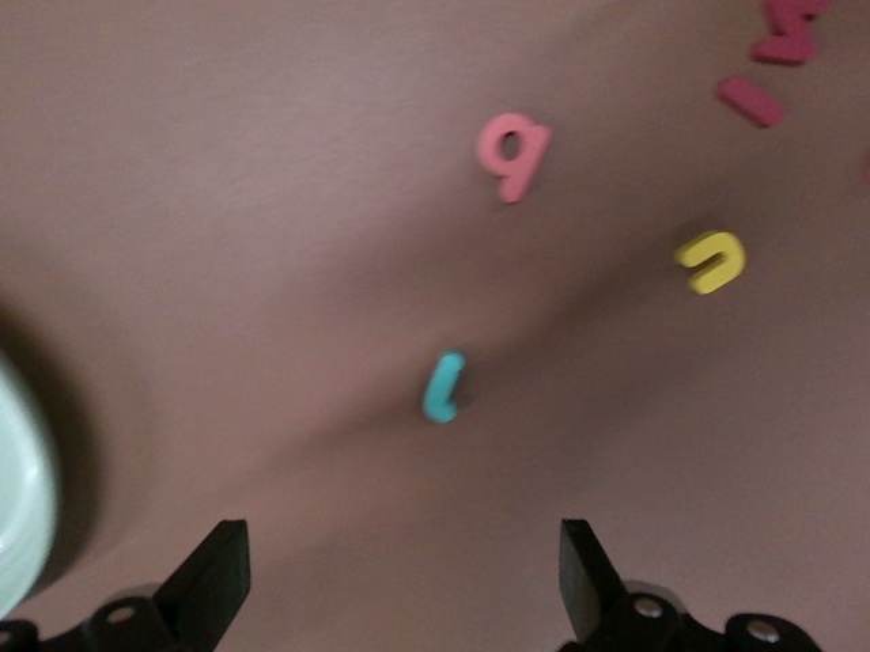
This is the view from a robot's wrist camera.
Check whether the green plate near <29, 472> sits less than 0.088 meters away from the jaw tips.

nope

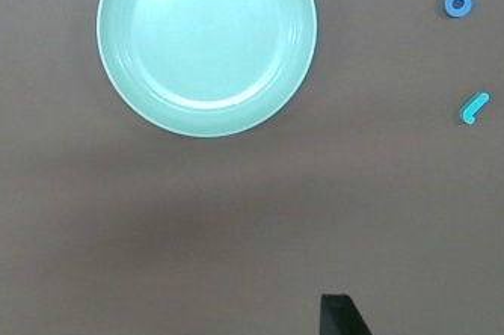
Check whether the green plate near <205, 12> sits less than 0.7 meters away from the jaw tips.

yep

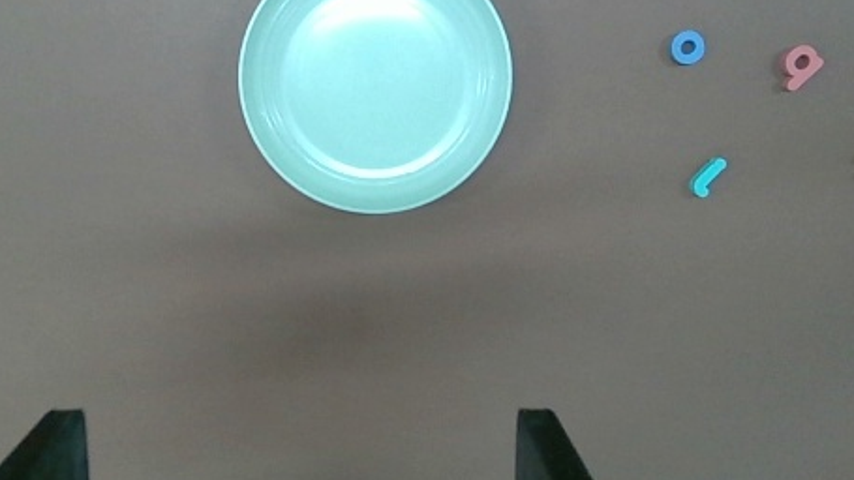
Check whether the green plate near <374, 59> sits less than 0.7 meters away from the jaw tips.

yep

